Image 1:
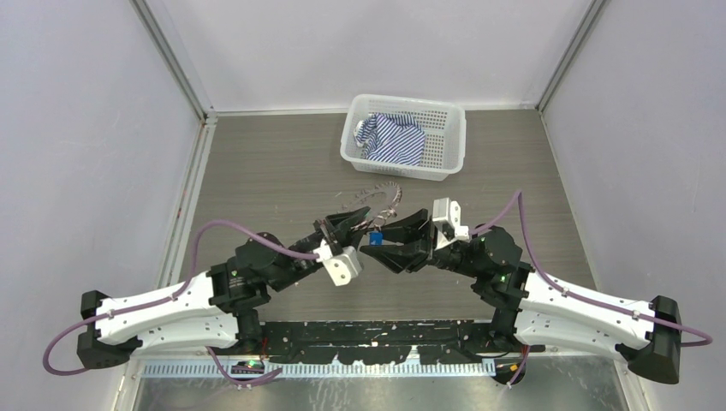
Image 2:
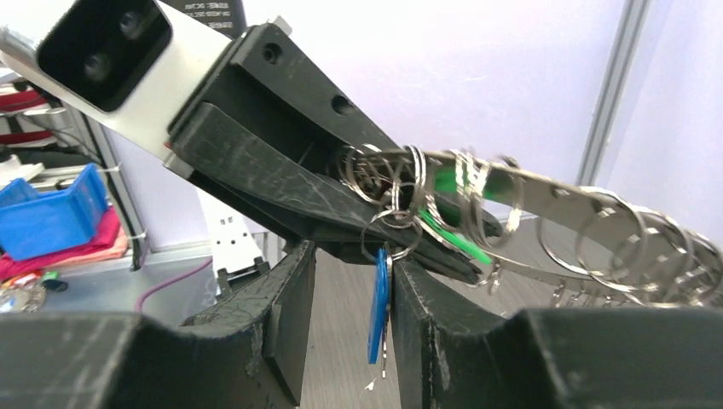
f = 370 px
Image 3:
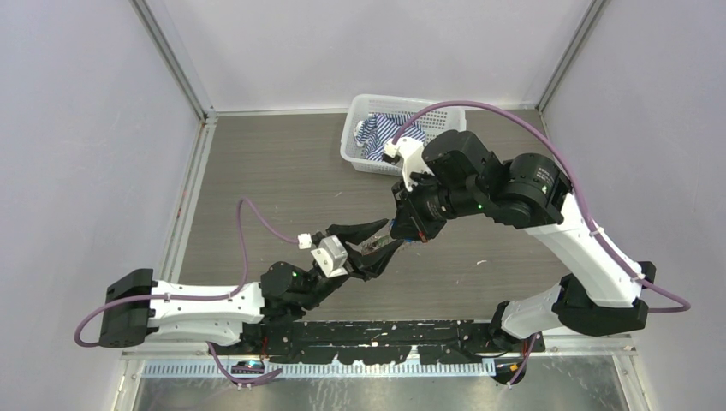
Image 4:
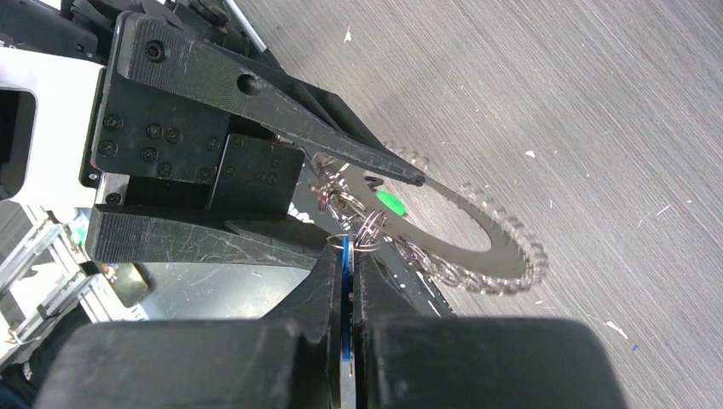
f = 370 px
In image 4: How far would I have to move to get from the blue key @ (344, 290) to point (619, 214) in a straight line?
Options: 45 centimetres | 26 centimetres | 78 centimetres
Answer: 45 centimetres
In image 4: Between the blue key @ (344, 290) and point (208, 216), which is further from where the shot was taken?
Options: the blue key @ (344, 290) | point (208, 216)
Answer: point (208, 216)
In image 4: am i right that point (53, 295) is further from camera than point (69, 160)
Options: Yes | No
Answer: Yes
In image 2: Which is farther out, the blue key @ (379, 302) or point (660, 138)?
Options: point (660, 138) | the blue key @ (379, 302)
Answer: point (660, 138)
